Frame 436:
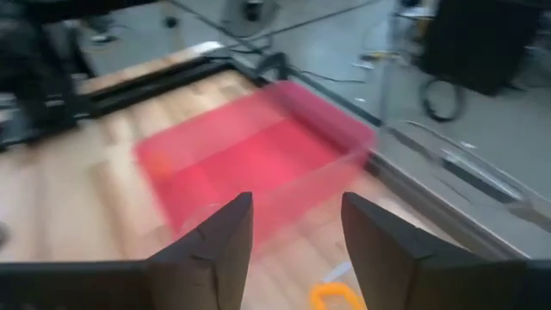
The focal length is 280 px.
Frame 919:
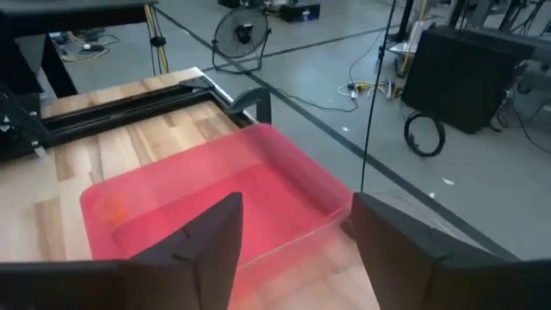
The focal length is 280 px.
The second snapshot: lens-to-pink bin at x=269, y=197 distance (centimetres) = 38.8
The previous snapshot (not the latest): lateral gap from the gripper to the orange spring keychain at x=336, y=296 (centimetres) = right: 5.0
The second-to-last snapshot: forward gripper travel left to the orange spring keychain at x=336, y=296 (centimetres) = 10.5
